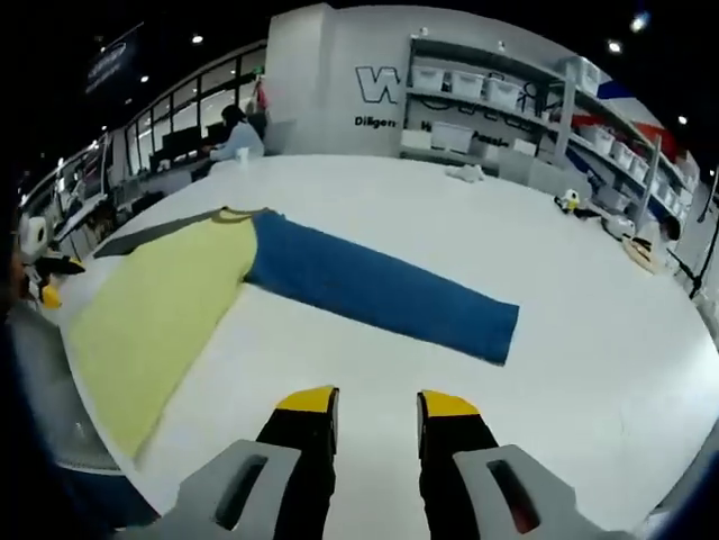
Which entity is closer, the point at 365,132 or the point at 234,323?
the point at 234,323

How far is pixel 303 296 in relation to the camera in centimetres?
23.7

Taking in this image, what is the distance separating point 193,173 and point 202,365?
7.902 feet

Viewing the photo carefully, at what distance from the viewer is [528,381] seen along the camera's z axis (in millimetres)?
166

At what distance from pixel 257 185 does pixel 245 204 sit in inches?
6.55

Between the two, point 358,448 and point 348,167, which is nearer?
point 358,448

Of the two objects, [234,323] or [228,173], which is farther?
[228,173]

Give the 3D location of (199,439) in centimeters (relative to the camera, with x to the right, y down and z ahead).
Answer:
(-12.8, 11.6, 11.2)

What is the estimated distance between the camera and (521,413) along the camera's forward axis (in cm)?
14.3

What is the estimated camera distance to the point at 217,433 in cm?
12.0

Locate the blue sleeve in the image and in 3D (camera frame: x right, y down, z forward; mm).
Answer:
(376, 286), at (5, 4, 259)

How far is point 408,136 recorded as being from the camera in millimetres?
1756

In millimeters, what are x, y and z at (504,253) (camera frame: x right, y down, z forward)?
(213, -46, 339)

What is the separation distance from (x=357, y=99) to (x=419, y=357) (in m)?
2.795

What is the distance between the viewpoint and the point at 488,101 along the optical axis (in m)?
1.344

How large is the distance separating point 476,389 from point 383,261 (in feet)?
0.611

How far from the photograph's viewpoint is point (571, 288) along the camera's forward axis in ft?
0.910

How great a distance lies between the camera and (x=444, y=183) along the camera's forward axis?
651mm
